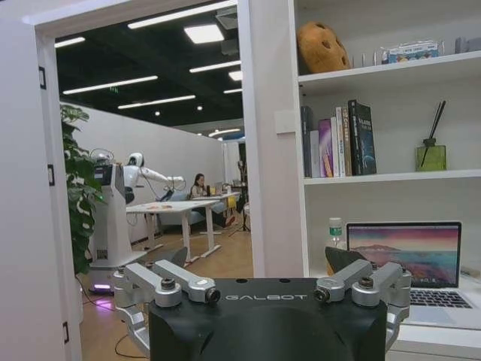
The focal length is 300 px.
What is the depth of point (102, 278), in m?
2.895
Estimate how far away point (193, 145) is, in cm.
537.4
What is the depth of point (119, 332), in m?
2.202
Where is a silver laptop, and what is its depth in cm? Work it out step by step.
Location: (426, 247)
Edges: (413, 223), (414, 324)
Size in the image = √((414 − 413)² + (324 − 223)²) = 101 px
True size ≈ 27.1 cm
Depth = focal length × true size ÷ size in the image = 300 × 27.1 ÷ 101 = 80.5 cm
